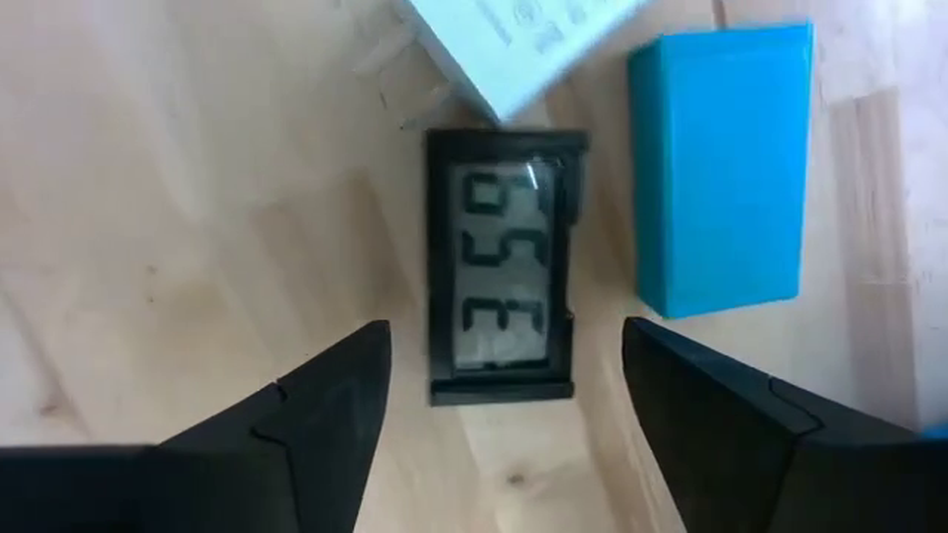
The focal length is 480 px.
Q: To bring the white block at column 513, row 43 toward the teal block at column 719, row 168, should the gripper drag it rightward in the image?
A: yes
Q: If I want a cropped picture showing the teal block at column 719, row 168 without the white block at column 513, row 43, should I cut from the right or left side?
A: left
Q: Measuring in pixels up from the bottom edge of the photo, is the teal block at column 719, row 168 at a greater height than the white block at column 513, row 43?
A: no
